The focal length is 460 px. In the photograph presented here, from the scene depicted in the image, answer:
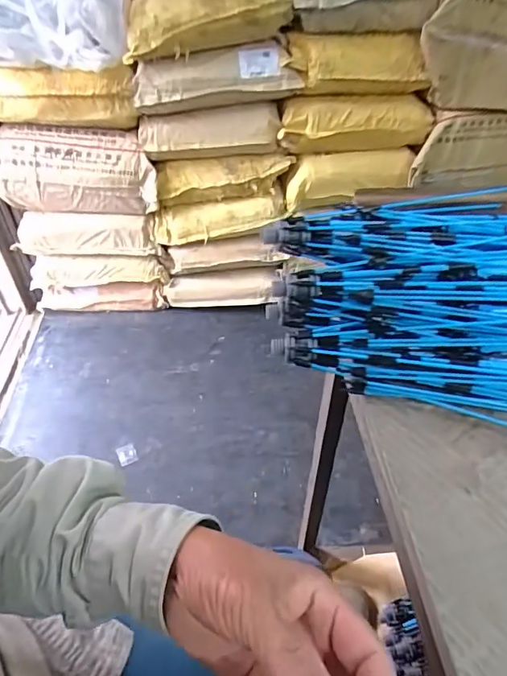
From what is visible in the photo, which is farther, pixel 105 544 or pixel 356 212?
pixel 356 212

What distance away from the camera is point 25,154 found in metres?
1.194

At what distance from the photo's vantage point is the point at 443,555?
279 millimetres

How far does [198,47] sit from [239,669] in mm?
1279

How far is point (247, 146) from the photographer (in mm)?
1249

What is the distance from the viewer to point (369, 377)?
0.359m

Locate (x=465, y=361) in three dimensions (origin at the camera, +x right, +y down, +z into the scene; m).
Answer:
(0.166, 0.019, 0.356)

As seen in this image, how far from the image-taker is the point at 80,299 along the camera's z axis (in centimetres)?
150.5

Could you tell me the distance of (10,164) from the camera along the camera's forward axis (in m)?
1.204

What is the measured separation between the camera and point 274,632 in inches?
7.55

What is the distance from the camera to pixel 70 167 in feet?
4.039

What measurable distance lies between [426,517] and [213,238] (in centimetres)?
123.9

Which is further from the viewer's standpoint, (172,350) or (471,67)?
(172,350)

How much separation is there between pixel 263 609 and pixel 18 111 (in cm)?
133.6

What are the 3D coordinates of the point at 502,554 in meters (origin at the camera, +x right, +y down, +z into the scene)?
(0.153, 0.133, 0.280)

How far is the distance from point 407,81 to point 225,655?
1349 mm

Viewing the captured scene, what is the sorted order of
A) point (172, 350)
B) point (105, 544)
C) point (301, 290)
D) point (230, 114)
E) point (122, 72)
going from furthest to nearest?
1. point (172, 350)
2. point (230, 114)
3. point (122, 72)
4. point (301, 290)
5. point (105, 544)

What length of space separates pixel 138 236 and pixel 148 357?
1.229ft

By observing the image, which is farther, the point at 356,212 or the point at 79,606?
the point at 356,212

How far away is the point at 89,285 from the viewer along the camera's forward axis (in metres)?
1.468

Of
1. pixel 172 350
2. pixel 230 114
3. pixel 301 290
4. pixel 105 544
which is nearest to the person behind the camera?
pixel 105 544

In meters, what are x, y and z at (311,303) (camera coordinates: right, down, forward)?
(0.045, -0.027, 0.359)

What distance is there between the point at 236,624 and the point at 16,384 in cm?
135.4
